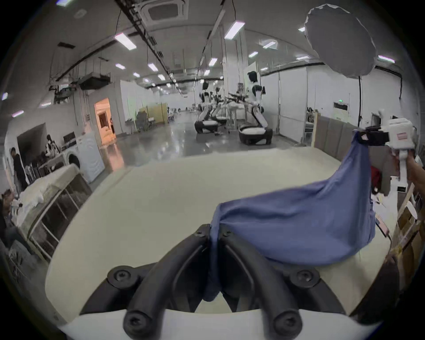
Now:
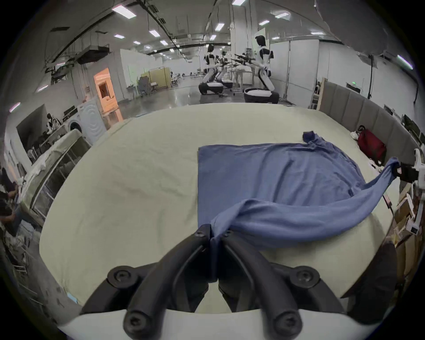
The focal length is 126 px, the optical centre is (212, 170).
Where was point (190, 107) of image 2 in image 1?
[188, 159]
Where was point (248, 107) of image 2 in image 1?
[246, 157]
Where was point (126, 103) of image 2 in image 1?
[124, 137]
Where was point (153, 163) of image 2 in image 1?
[161, 235]
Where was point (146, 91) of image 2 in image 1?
[144, 126]
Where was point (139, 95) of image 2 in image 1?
[137, 130]
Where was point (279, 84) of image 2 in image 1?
[272, 118]
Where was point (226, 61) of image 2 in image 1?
[220, 99]
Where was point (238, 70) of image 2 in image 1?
[231, 106]
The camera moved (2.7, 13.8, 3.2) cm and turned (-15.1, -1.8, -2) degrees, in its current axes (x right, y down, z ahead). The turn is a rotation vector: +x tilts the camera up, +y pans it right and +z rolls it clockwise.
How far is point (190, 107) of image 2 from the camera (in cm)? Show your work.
Same point in image 1: (188, 159)
Lens distortion: too large to triangulate
Depth by eye ≈ 84.5 cm
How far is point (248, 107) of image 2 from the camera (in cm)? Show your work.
Same point in image 1: (246, 157)
Lens distortion: too large to triangulate
Depth by eye ≈ 81.0 cm
